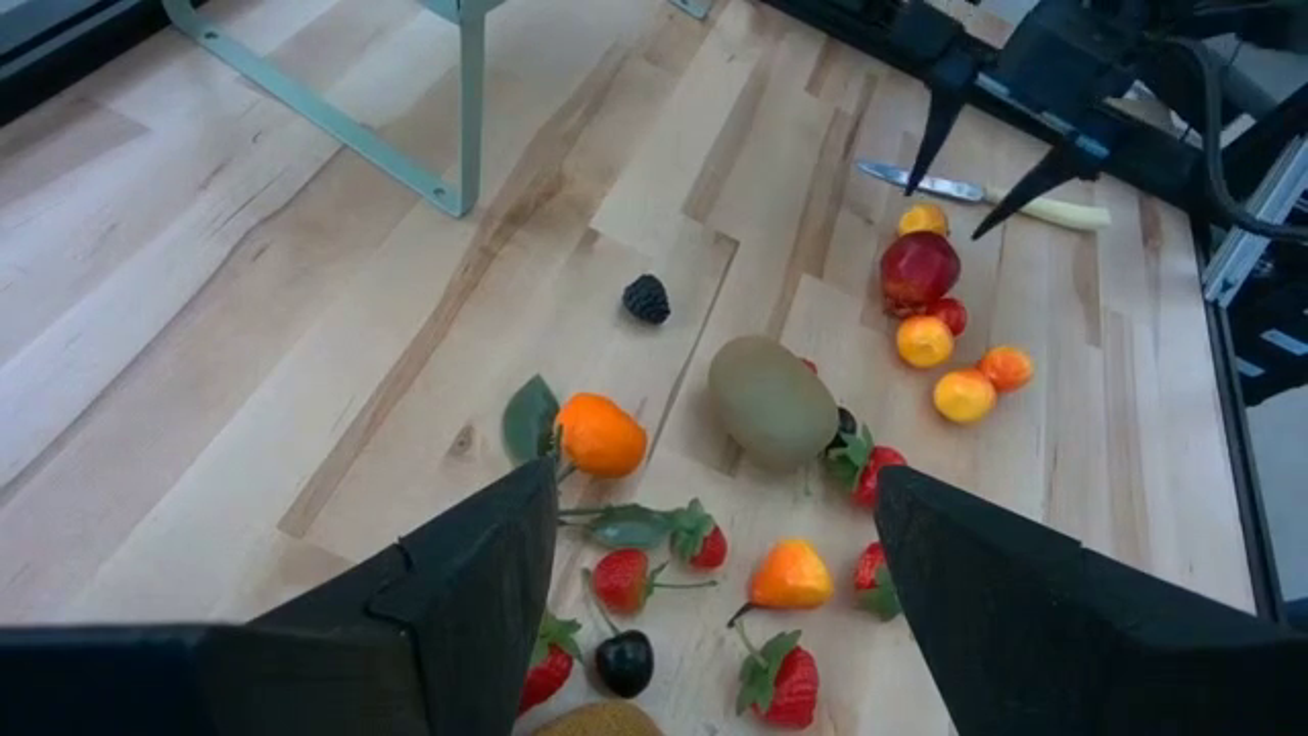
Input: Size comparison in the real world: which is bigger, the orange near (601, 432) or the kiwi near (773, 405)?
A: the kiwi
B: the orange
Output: A
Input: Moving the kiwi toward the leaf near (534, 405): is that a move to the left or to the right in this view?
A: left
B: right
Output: A
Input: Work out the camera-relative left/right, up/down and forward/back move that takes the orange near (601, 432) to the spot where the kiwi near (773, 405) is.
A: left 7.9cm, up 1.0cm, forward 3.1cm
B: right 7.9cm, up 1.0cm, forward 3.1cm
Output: B
